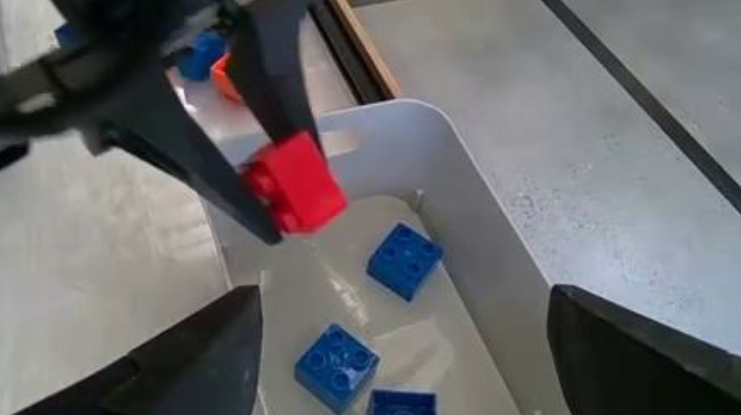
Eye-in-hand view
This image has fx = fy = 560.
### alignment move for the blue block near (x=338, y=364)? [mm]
16 to the left; 109 down

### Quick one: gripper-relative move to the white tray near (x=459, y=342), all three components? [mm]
51 to the right; 116 down; 171 forward

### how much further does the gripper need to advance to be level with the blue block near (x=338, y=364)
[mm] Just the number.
140

